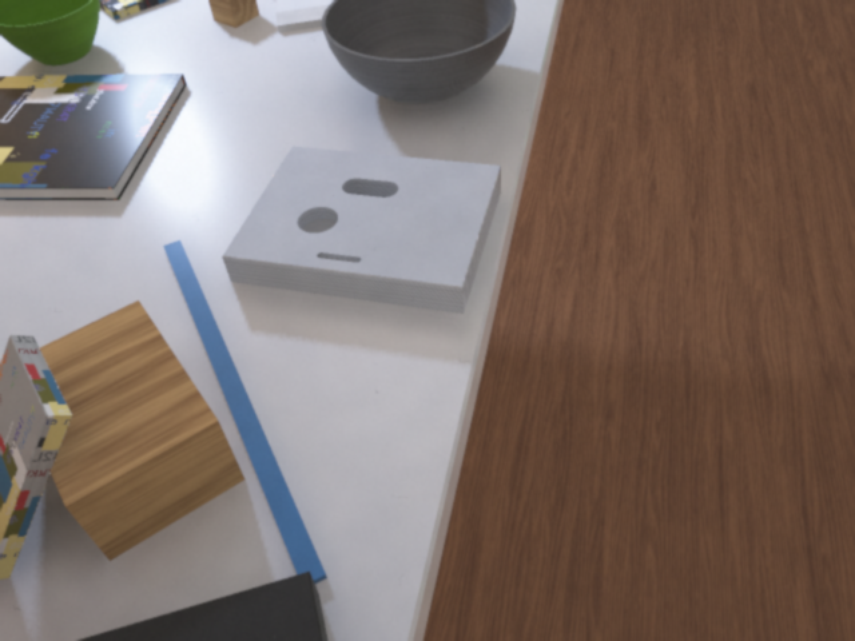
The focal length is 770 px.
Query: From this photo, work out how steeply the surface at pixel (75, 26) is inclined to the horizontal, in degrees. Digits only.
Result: 73
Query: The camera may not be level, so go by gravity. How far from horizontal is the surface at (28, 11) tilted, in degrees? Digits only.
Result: 66
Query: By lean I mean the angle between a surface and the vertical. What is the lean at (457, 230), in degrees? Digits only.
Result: 90
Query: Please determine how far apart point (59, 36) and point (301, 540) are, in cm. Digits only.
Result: 52.7
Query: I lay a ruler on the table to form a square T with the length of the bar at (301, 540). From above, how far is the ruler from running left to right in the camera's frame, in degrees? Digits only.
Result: 23
